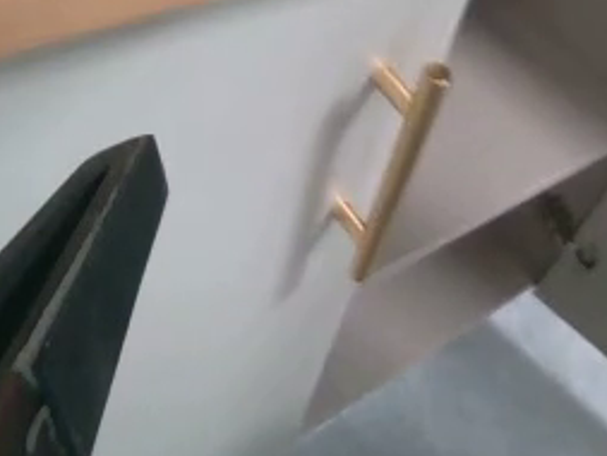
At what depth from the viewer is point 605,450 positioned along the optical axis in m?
0.97

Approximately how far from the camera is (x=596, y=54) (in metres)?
0.75

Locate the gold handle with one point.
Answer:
[389,171]

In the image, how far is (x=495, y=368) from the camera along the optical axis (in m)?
0.99

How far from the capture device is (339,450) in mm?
892

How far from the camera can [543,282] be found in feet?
3.08

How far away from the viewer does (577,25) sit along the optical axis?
75.5 cm

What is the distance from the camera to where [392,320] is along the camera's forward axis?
0.89m

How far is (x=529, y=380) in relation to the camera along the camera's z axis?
994 millimetres

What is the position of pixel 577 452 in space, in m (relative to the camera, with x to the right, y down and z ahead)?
(0.345, 0.282, 0.964)

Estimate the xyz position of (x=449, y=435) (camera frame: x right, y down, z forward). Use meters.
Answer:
(0.176, 0.247, 0.934)
